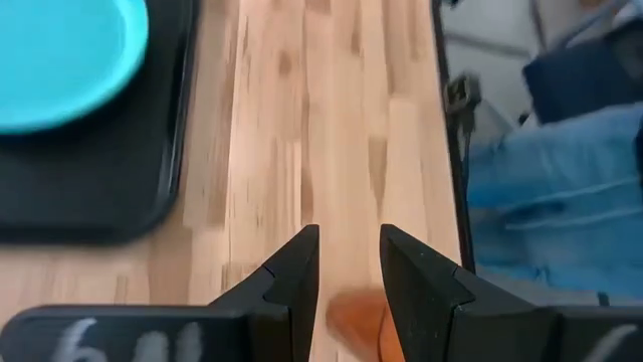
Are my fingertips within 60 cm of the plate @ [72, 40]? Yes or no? yes
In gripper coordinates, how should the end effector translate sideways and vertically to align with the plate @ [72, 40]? 29.4 cm left; 8.3 cm up
